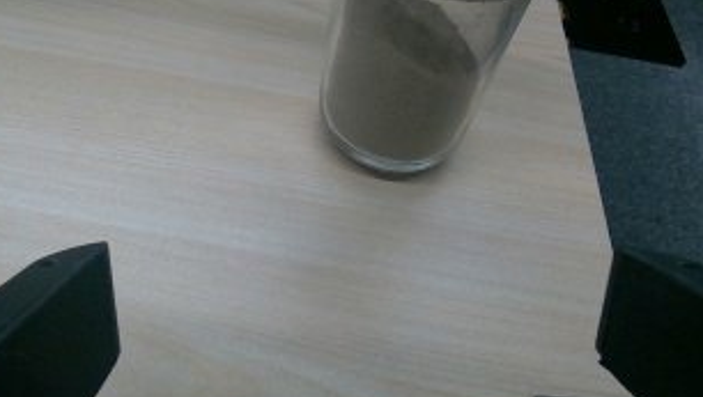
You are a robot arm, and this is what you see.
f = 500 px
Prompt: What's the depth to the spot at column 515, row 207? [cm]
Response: 18.7

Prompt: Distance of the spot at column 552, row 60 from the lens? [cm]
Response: 24.6

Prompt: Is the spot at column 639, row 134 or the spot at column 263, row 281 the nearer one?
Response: spot at column 263, row 281

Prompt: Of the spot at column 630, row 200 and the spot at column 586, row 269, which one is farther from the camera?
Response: spot at column 630, row 200

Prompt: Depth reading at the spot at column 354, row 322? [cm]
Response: 15.1

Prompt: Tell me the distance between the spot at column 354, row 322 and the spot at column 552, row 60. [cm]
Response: 16.7

